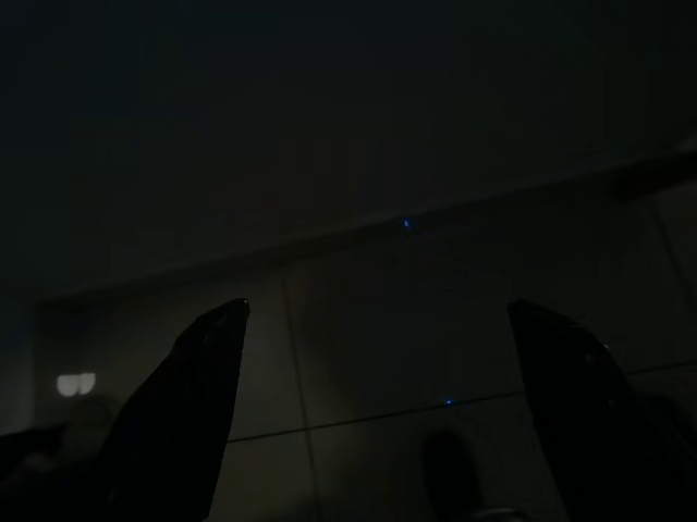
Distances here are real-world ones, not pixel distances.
I'm wondering how far the point at [466, 429] is from the point at [322, 397]. A rough figure will do.
21 cm
Please tell me the depth of the point at [466, 429] as seen from the camera. A rough figure will do.
61 cm
When you look at this picture and think about how far things are from the camera, which would you say is nearer, the point at [208, 335] or the point at [277, 303]?
the point at [208, 335]
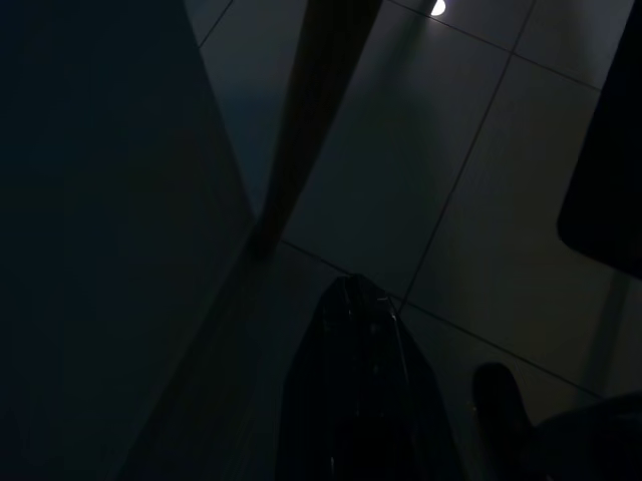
I'm wondering how far the point at [241, 451] is from the point at [221, 294]. A rough figure will do.
25 cm
Please tell me the depth of the point at [275, 218] as seen from the camera. A rough figure will do.
59 cm
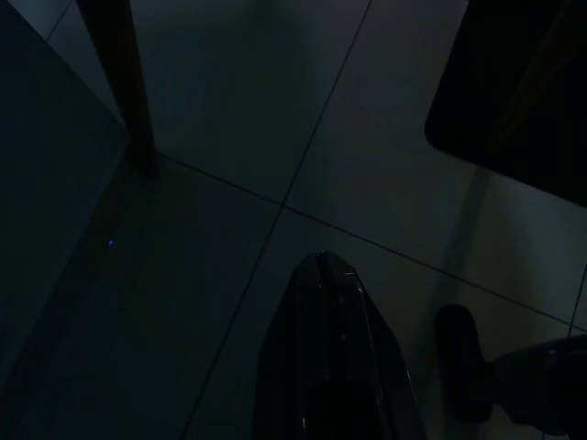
I'm wondering how far the point at [308, 112] is from the point at [105, 23]. A rough figure will do.
44 cm
Please tell me the depth of the point at [105, 23] as seen from the camera. A rough figure will do.
39 cm
